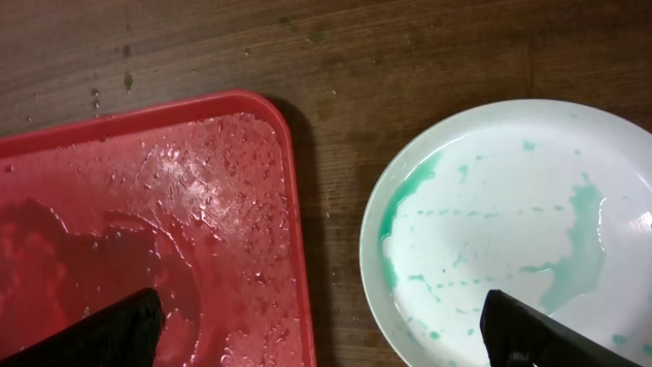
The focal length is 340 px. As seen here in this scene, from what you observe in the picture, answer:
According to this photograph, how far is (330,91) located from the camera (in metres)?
0.255

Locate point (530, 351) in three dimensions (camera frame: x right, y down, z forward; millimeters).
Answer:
(46, 37, 74)

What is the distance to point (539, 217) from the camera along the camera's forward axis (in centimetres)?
21.3

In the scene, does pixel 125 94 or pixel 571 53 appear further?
pixel 125 94

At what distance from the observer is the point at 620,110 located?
0.694 feet

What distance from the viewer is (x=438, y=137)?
213 millimetres

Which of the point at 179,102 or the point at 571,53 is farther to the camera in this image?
the point at 179,102

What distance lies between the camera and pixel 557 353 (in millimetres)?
66

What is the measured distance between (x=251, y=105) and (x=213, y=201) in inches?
3.30

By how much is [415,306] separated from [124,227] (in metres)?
0.252

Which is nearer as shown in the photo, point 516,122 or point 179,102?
point 516,122

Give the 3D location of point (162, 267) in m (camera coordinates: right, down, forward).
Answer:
(-0.139, 0.072, 0.281)

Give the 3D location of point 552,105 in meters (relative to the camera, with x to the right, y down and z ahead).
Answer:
(0.131, -0.045, 0.194)

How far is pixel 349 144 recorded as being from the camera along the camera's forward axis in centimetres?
25.0

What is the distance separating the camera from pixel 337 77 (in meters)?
0.254

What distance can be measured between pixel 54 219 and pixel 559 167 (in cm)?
41.8

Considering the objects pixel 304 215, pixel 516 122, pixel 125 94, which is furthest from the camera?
pixel 125 94

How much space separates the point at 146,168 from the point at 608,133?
0.333 m

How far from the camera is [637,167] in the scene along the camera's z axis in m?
0.195

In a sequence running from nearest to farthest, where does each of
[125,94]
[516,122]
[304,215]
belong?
[516,122] → [304,215] → [125,94]

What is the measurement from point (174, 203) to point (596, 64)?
324 millimetres

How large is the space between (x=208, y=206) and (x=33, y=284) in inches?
8.00

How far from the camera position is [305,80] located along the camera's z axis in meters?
0.260
